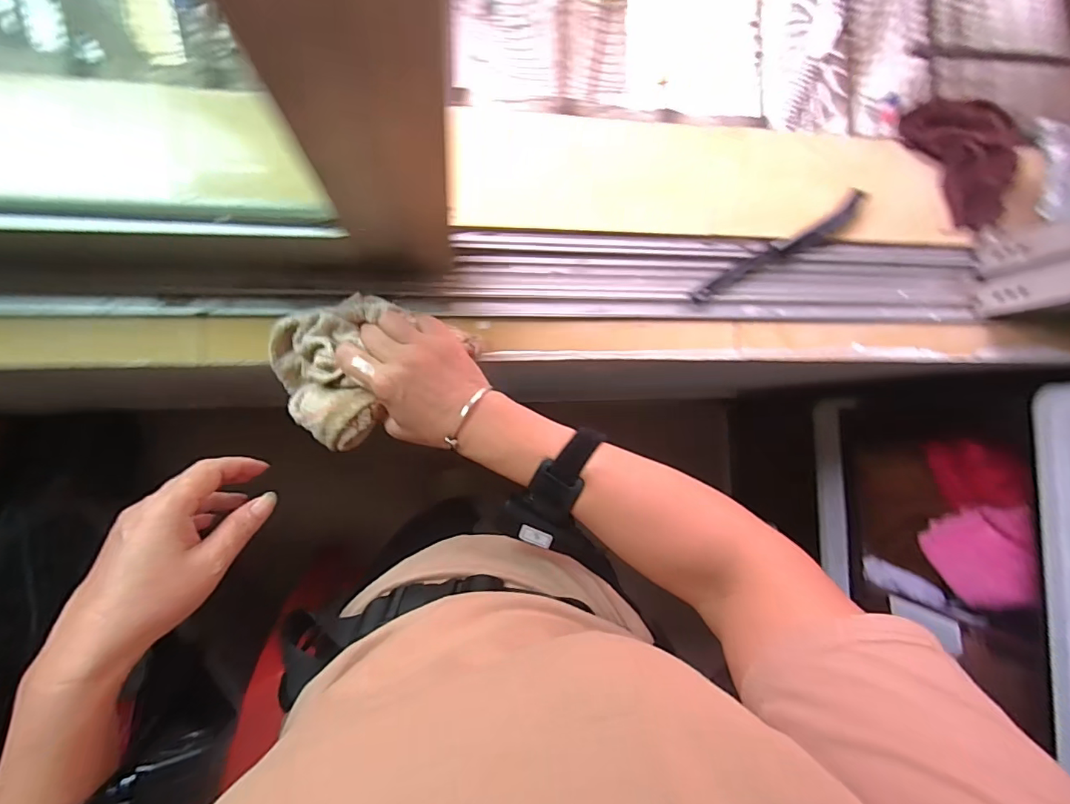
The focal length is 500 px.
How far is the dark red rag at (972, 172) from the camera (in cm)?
56.8
